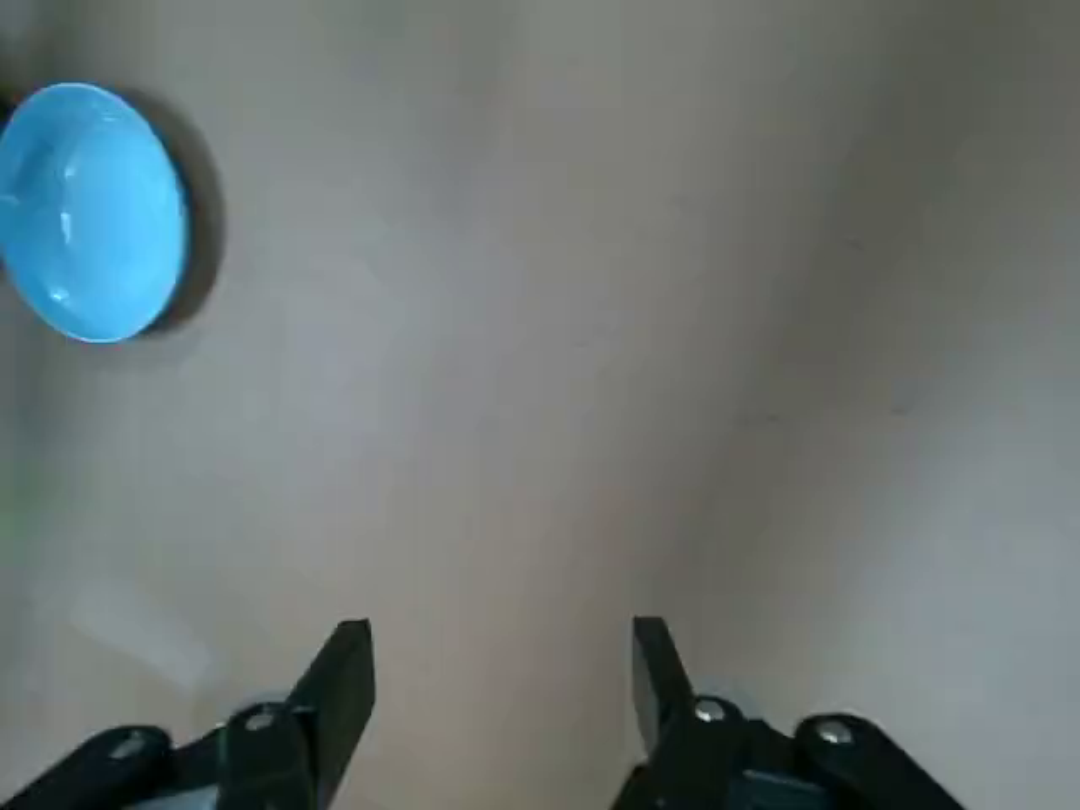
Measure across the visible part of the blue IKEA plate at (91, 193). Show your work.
Physical span ≈ 19.6 cm
Edge pixels: (93, 86), (93, 341)
Apparent span = 341 - 86 = 255 px
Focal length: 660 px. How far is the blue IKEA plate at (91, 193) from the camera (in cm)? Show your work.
Distance = focal length · physical span / apparent span = 660 · 19.6 / 255 = 50.7 cm
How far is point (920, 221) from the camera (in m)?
0.37
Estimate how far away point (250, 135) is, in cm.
48.1
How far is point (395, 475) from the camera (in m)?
0.50
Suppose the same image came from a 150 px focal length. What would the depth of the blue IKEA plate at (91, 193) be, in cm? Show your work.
Distance = focal length · physical span / apparent span = 150 · 19.6 / 255 = 11.5 cm
